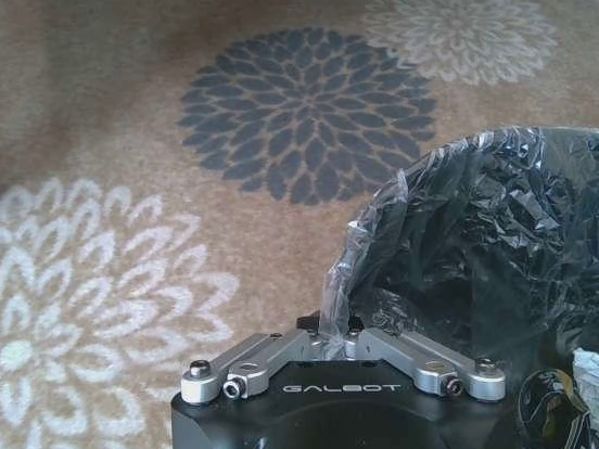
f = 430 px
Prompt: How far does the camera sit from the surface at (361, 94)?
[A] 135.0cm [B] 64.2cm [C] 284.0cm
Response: B

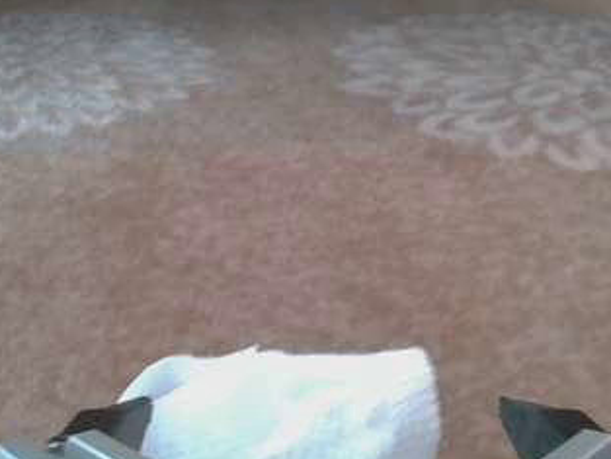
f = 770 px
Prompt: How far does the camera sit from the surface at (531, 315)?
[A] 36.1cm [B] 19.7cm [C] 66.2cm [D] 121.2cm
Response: A

